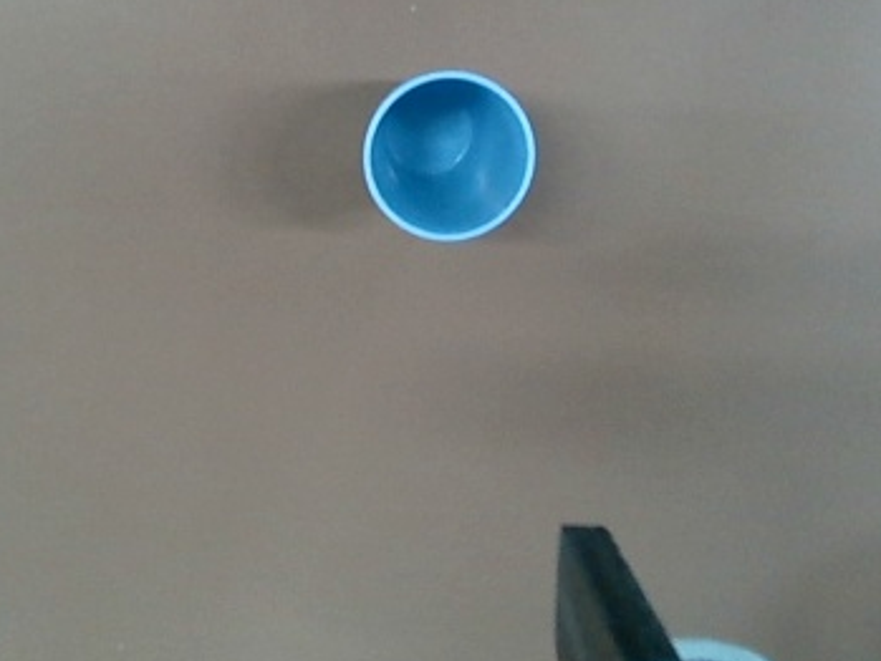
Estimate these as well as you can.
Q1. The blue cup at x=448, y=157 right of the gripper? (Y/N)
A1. Y

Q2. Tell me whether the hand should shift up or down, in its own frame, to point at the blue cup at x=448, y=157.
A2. up

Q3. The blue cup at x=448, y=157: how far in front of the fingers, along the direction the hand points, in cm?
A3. 39.2 cm

